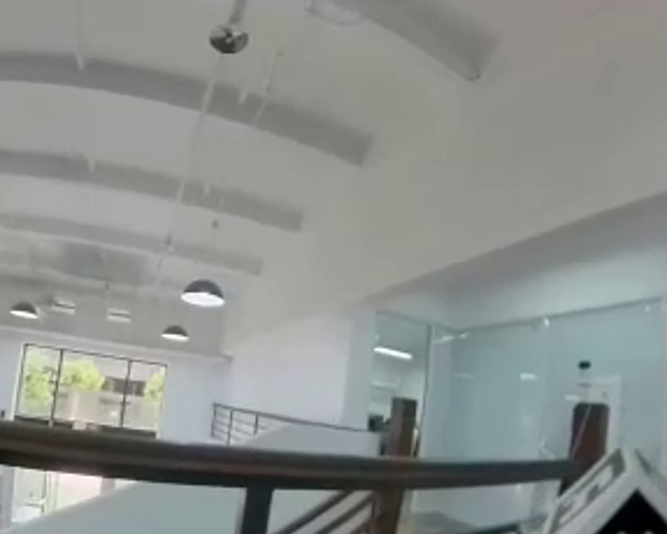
Checking: how far is point <219, 507> from my camera right now? Round it. Tell me briefly. Answer: About 1.6m from the camera.
Could you tell me how far apart point <182, 91> and point <445, 89> really are? Round it. Tell me briefly. Answer: About 2.2m.
Point <182, 91> is less than 7m from camera, true? Answer: Yep.
